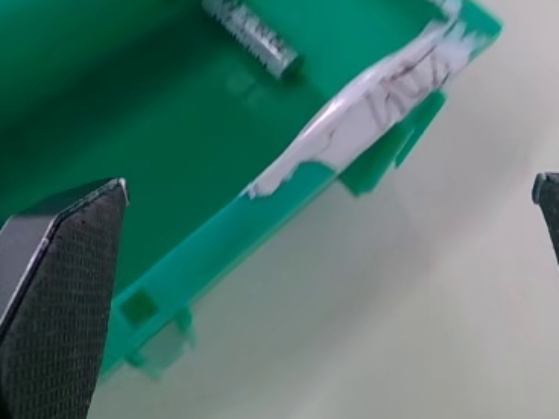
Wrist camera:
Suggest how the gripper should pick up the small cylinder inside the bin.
Grip it across its sides
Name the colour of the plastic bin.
Green
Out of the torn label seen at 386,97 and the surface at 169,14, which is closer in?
the torn label seen at 386,97
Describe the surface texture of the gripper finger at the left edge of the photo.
It has a fine, grid-like texture of small bumps.
